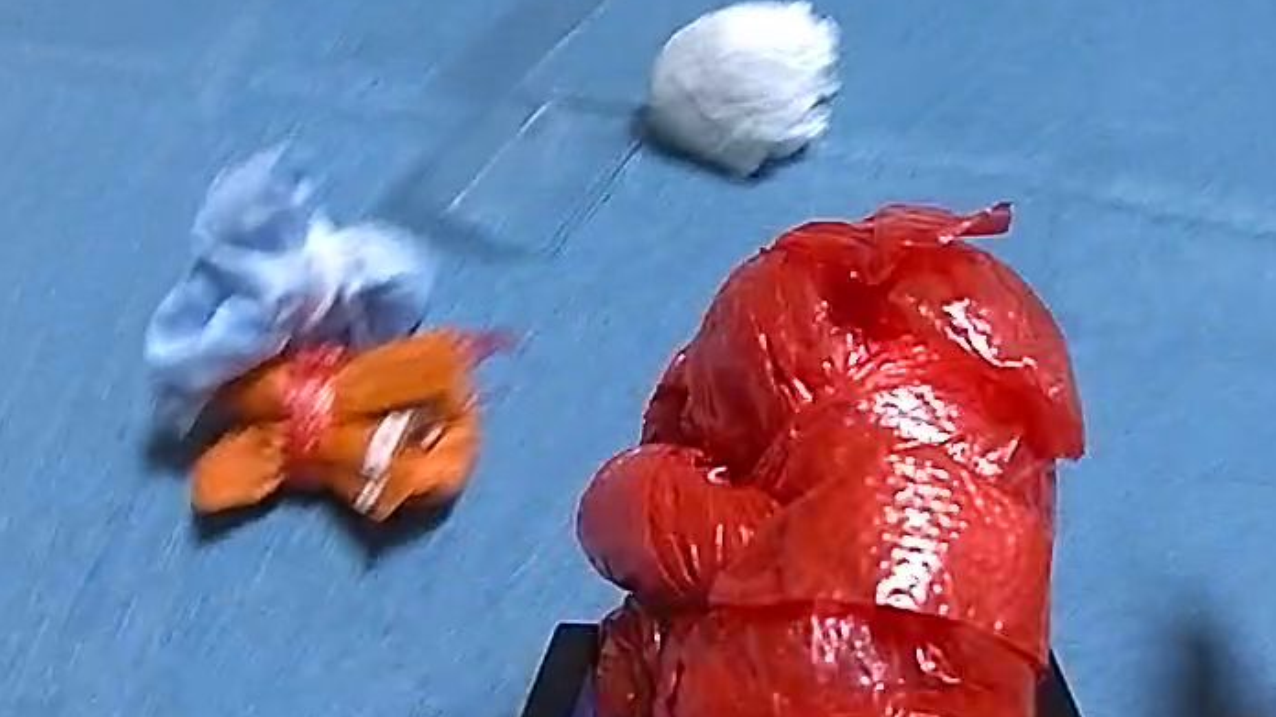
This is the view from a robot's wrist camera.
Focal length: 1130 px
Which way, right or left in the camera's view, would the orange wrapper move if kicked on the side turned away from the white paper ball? right
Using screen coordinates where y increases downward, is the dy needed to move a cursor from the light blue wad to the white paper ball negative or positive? negative
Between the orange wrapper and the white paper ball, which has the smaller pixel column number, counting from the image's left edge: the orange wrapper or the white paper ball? the orange wrapper
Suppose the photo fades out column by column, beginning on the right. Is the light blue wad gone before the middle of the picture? no
